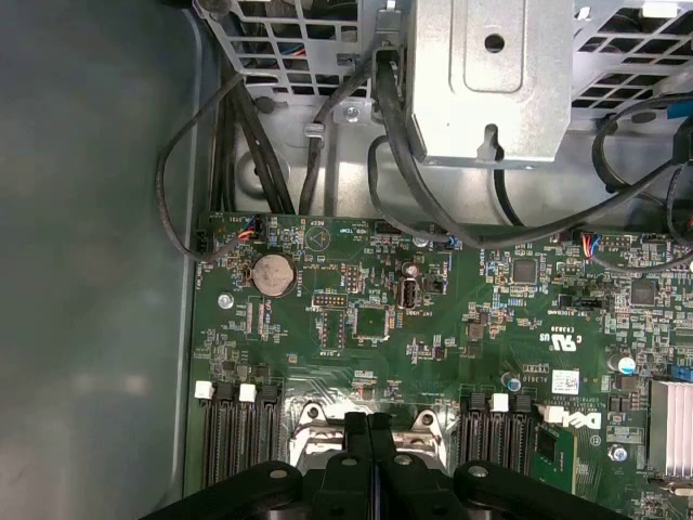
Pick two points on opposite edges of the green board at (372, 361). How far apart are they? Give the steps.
Real size ≈ 22.9 cm
Edges: (192, 352), (659, 376)
Size in pixels = √((659 − 192)² + (376 − 352)²) = 468 px
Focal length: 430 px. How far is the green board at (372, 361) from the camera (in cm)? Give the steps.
Depth = focal length × real size / size in pixels = 430 × 22.9 / 468 = 21.0 cm
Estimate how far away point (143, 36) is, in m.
0.158
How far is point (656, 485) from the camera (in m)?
0.205
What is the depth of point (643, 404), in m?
0.207
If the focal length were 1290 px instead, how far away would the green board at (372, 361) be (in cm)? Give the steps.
Depth = focal length × real size / size in pixels = 1290 × 22.9 / 468 = 63.1 cm
